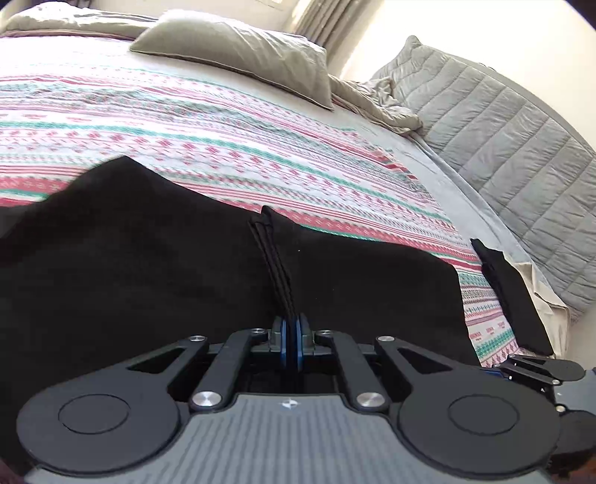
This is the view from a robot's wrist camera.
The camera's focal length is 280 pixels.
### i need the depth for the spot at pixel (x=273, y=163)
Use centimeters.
roughly 33.7 cm

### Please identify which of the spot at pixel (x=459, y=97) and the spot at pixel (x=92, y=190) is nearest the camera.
the spot at pixel (x=92, y=190)

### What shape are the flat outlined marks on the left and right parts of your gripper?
Round, like ovals

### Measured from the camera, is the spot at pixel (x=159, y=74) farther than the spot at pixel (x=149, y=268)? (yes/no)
yes

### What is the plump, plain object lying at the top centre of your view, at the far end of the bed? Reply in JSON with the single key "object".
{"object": "pillow"}

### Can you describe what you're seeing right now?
My gripper is holding a fold of black fabric over a bed with a striped, patterned cover, with a pillow and a grey quilted headboard behind it.

